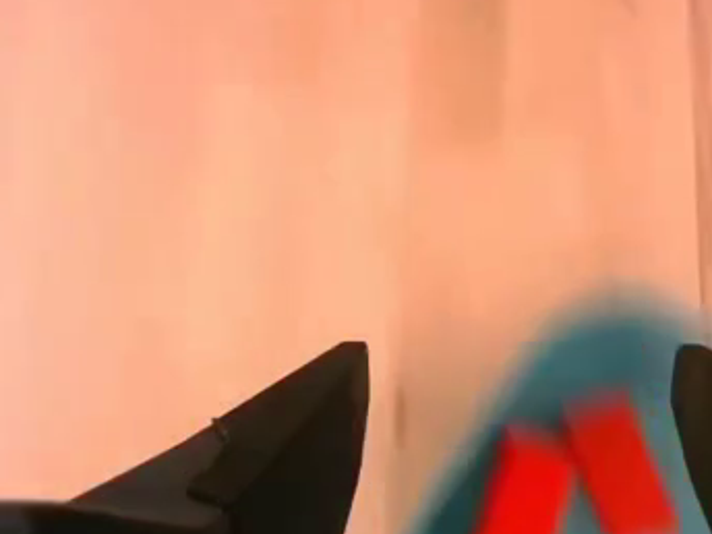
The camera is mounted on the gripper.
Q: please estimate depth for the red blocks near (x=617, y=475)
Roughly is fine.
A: Around 283 mm
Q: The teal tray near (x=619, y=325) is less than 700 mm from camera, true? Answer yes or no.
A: Yes
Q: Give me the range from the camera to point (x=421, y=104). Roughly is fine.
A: Around 321 mm
